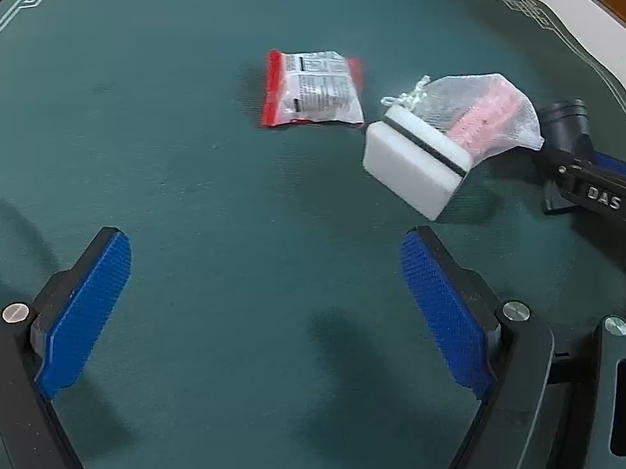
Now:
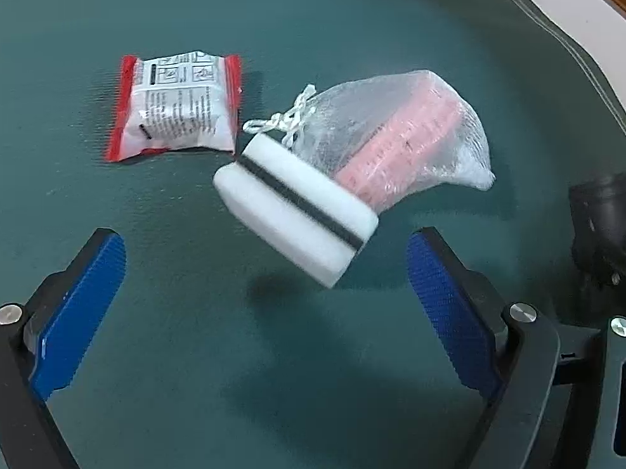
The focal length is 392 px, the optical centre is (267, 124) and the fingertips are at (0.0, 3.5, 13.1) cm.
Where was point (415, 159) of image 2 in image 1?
[491, 131]
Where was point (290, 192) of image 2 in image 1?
[420, 142]
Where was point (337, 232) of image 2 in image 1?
[452, 168]
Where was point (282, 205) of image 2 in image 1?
[415, 149]
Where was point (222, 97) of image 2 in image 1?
[352, 85]
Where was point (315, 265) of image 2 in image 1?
[438, 187]
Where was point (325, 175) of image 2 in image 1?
[441, 133]
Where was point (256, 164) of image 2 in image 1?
[396, 123]
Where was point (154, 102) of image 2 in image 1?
[306, 83]
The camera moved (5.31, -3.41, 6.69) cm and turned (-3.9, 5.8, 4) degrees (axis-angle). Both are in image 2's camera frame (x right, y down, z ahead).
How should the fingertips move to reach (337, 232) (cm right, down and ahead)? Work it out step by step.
In image 1: (452, 168)
Lens distortion: significant, but it mostly cancels in the depth
With the camera's turn undone = (452, 168) rotated by (3.9, -5.8, -4) degrees = (406, 129)
Shift in y = 129 - 232 = -103 px
Pixels from centre = 129 - 124 = 5 px
Depth = (focal length * move down - pixels from centre * move ahead) / shift = (392 * (-3.41) - 5 * 6.69) / (-103) = (-1336.72 - 33.45) / (-103) = -1370.17 / (-103) = 13.3 cm
Right of the camera: about 2.5 cm
Down from the camera: about 3.8 cm
From the fingertips = (right, down, depth) - fingertips = (2.5, 3.8, 13.3) - (0.0, 3.5, 13.1) = (2.5, 0.3, 0.2) cm
If I closed now, would that point be between the fingertips? maybe
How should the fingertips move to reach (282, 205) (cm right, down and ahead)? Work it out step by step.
In image 1: (415, 149)
Lens distortion: small
With the camera's turn undone = (415, 149) rotated by (3.9, -5.8, -4) degrees = (371, 113)
Shift in y = 113 - 205 = -92 px
Pixels from centre = 113 - 124 = -11 px
Depth = (focal length * move down - pixels from centre * move ahead) / shift = (392 * (-3.41) - (-11) * 6.69) / (-92) = (-1336.72 - (-73.59)) / (-92) = -1263.13 / (-92) = 13.7 cm
Right of the camera = (x - centre x) * depth / focal length = (282 - 267) * 13.7 / 392 = 0.5 cm
Down from the camera = (y - centre y) * depth / focal length = (205 - 124) * 13.7 / 392 = 2.8 cm
From the fingertips = (right, down, depth) - fingertips = (0.5, 2.8, 13.7) - (0.0, 3.5, 13.1) = (0.5, -0.7, 0.6) cm
If I closed now, would that point be between the fingertips? maybe
